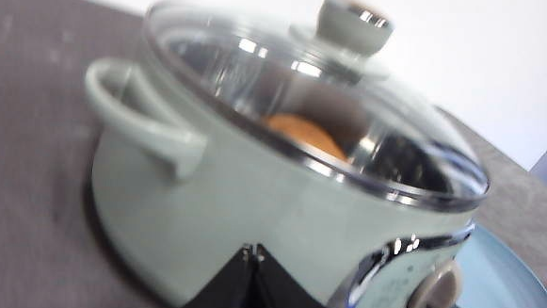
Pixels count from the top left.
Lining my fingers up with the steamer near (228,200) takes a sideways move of 1.2 cm to the left.
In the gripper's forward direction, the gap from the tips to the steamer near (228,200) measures 7.5 cm.
